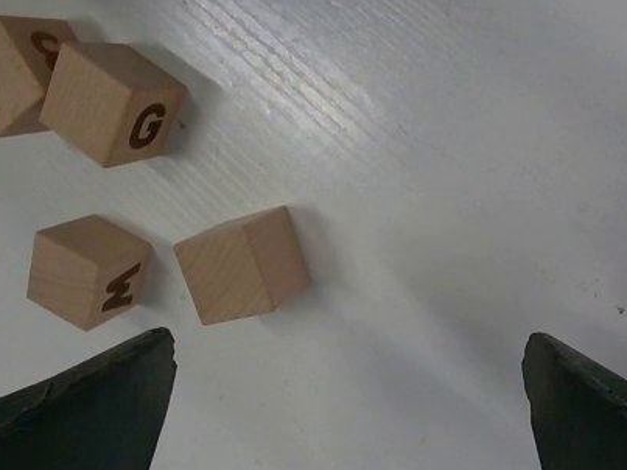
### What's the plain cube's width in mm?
41 mm

